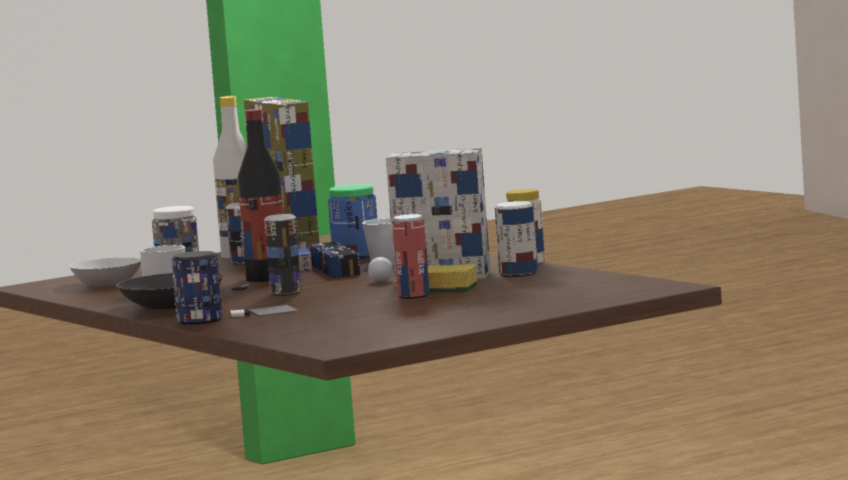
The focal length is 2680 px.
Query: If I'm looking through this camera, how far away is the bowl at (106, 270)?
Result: 4.78 metres
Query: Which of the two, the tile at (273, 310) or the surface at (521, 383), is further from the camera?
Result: the surface at (521, 383)
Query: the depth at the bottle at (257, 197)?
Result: 4.71 metres
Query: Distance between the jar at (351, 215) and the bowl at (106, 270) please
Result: 0.46 metres
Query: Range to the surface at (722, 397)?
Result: 6.74 metres
